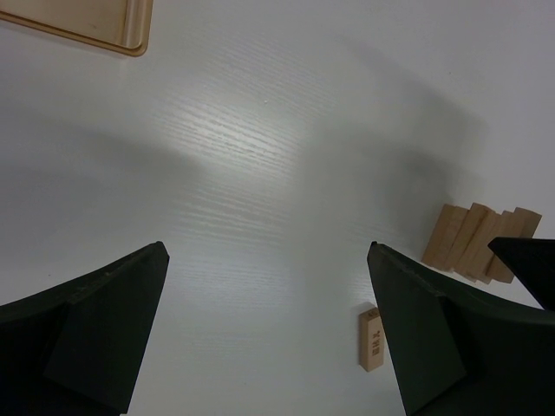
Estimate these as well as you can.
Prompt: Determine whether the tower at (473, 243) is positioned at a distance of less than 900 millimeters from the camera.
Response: Yes

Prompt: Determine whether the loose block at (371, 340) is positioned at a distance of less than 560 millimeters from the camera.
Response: Yes

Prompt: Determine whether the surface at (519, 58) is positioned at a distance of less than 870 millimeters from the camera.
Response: Yes

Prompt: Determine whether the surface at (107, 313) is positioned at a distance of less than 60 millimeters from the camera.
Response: No

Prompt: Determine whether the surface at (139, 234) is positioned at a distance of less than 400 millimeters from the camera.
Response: Yes

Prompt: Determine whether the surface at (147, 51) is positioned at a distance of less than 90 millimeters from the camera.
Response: No

